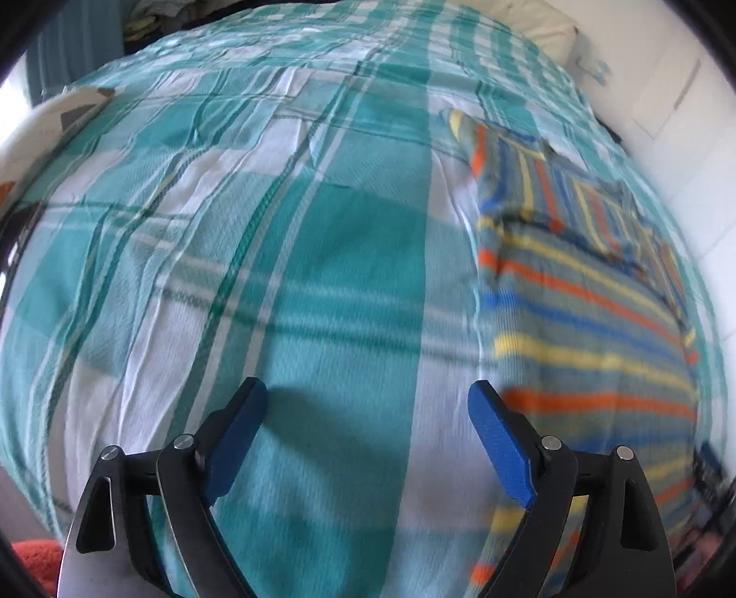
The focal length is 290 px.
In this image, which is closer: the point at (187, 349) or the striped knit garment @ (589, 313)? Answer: point at (187, 349)
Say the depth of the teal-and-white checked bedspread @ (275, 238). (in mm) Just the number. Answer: 139
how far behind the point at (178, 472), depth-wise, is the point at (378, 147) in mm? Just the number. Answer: 145
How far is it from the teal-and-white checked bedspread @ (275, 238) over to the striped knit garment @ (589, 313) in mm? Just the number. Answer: 202
